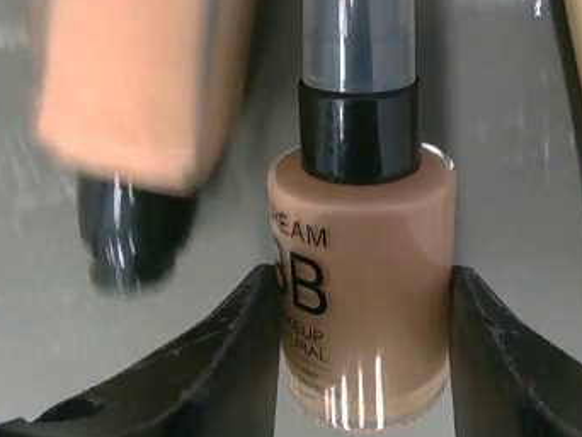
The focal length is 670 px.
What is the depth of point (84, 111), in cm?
11.5
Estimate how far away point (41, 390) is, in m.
0.18
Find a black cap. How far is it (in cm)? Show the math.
Position in the image: (135, 230)
Edges: (78, 227), (179, 250)
Apparent size = √((179 - 78)² + (250 - 227)²) = 104 px
True size ≈ 2.0 cm
Depth = focal length · true size / apparent size = 670 · 2.0 / 104 = 12.9 cm
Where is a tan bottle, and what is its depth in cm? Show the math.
Position in the image: (361, 196)
Edges: (268, 179), (455, 179)
Apparent size = 455 - 268 = 187 px
True size ≈ 3.5 cm
Depth = focal length · true size / apparent size = 670 · 3.5 / 187 = 12.5 cm
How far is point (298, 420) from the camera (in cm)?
18.3
